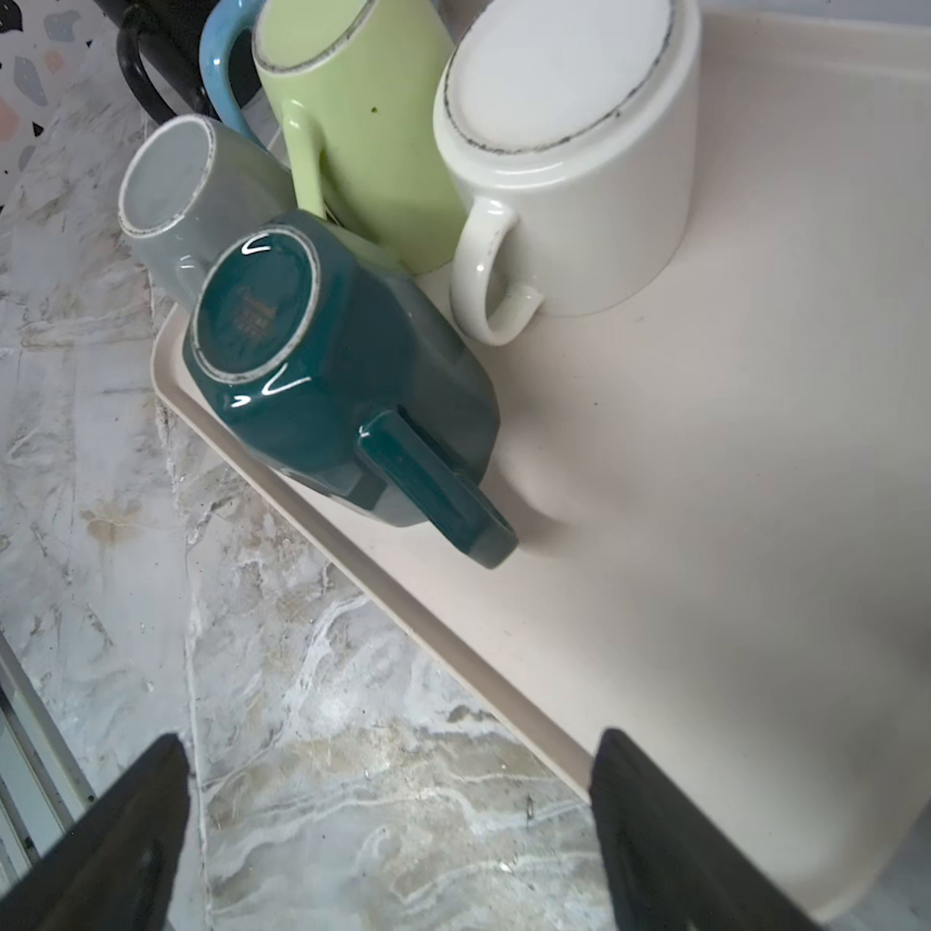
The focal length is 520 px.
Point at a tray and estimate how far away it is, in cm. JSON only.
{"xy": [818, 463], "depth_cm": 17.3}
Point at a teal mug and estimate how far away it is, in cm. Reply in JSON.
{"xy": [337, 373], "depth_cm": 14.1}
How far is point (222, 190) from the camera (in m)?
0.196
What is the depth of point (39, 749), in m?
0.309
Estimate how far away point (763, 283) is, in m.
0.193
